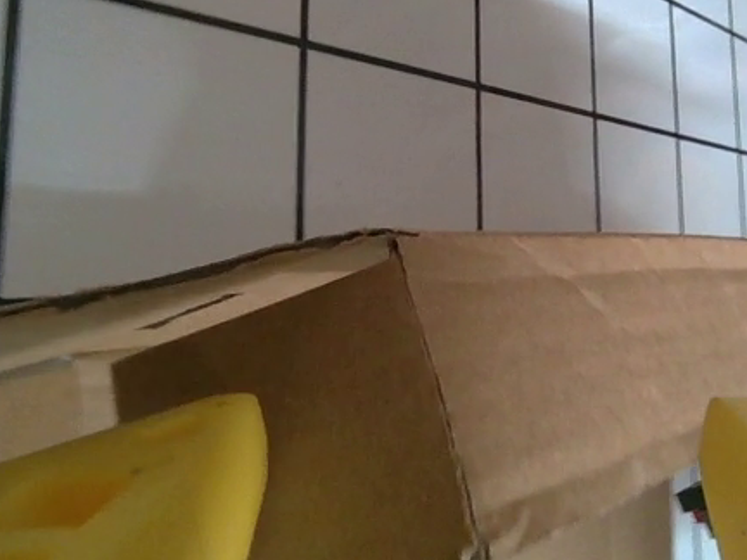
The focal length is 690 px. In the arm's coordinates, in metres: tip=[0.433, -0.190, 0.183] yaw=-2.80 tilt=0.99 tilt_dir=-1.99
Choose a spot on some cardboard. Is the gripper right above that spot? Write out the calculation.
Cardboard: pixel (469, 393)
Where the gripper would land: (458, 425)
Gap right in the picture ≈ 0.004 m
Gap up in the picture ≈ 0.004 m
Picture right, in the arm's axes = (cos(yaw), sin(yaw)) = (cos(-2.80), sin(-2.80)) = (-0.942, -0.335)
Picture up, in the arm's axes = (-sin(yaw), cos(yaw)) = (0.335, -0.942)
Move = gap right × picture right + gap up × picture up = 0.004 × (-0.942, -0.335) + 0.004 × (0.335, -0.942) = (-0.002, -0.005) m
Target = tip + move = (0.433, -0.190) + (-0.002, -0.005) = (0.431, -0.195) m
Distance to move = √((-0.002)² + (-0.005)²) = 0.005 m
Lined up (within 0.02 m)? 0.005 < 0.02, so yes
